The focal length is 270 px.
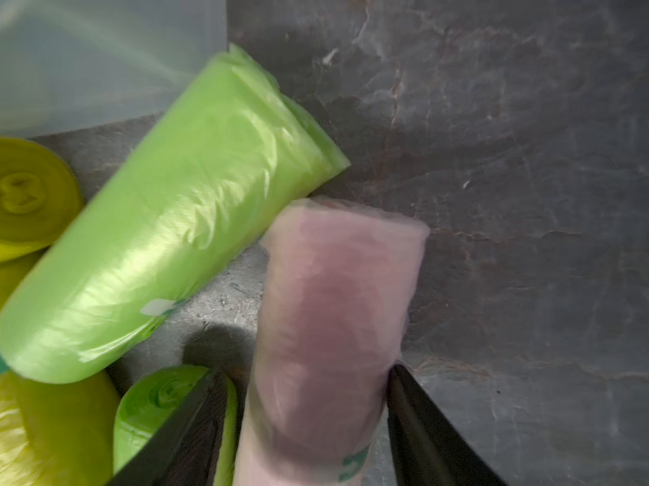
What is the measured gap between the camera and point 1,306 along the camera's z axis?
0.106 m

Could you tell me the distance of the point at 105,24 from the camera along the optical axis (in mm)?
115

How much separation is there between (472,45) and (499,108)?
0.024 meters

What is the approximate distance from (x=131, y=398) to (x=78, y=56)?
15.0 cm

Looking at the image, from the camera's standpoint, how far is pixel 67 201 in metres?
0.124

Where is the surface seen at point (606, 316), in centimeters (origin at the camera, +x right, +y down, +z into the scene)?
(11.1, 2.7, 11.8)

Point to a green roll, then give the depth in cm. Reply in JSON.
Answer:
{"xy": [172, 219], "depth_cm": 8.6}

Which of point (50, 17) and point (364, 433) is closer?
point (364, 433)

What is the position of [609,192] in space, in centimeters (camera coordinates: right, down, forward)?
(10.6, -1.8, 11.0)

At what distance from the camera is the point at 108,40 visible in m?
0.116

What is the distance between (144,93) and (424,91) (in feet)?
0.408

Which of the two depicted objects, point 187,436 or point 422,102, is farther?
point 422,102

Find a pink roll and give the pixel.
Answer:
(333, 303)

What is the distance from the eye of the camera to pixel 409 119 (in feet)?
0.369

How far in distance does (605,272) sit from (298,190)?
124mm

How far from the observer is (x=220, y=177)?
3.25 inches

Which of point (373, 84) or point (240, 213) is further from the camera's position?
point (373, 84)

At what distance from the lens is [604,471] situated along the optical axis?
0.130 meters

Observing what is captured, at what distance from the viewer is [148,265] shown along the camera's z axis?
90 millimetres
